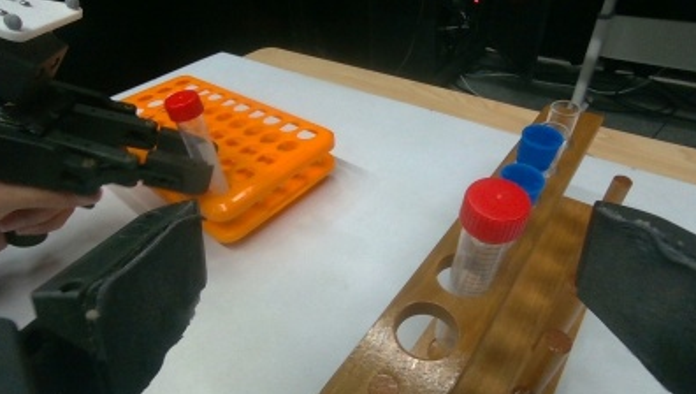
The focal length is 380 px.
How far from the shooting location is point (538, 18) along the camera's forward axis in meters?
1.438

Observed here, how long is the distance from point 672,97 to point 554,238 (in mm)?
1896

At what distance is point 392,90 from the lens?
0.526 meters

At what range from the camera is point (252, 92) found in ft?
1.673

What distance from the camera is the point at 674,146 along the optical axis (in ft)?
1.248

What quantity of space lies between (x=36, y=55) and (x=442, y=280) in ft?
0.883

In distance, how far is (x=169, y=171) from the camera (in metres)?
0.237

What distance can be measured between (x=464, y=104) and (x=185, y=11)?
1.052 meters

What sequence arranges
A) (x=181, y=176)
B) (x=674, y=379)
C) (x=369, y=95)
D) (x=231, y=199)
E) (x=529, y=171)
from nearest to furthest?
(x=674, y=379) < (x=529, y=171) < (x=181, y=176) < (x=231, y=199) < (x=369, y=95)

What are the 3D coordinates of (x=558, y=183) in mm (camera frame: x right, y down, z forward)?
(107, -7, 194)

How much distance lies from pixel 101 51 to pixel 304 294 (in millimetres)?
1038

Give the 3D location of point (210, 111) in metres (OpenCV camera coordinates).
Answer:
(-0.137, -0.085, 0.378)

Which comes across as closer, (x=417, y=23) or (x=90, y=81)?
(x=90, y=81)

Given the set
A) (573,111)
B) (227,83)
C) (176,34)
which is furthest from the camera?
(176,34)

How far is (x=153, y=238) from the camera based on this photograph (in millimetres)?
69

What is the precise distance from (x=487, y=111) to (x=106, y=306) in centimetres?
47.1

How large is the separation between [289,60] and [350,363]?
591 millimetres

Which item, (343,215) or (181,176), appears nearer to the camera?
(181,176)

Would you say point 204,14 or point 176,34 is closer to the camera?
point 176,34

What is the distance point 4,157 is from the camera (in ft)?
0.650

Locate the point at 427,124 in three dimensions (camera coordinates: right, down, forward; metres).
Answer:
(0.087, -0.079, 0.412)

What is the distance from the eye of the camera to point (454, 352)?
131mm

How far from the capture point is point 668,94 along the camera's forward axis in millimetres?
1634
